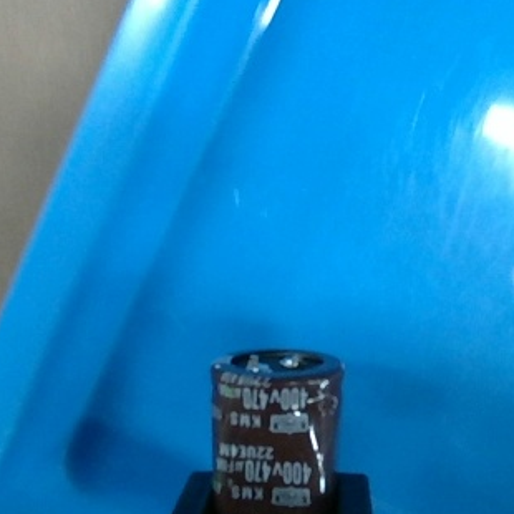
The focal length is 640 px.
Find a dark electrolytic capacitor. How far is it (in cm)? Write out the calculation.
Location: (276, 398)
Endpoints: (216, 499), (334, 499)
Size in pixels = 334 - 216 = 118 px
Actual size: about 2.5 cm
Depth = focal length * actual size / size in pixels = 640 * 2.5 / 118 = 13.6 cm
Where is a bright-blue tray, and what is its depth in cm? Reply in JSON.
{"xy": [494, 146], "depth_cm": 17.4}
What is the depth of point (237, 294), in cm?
18.0
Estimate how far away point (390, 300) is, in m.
0.182
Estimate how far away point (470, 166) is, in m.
0.175
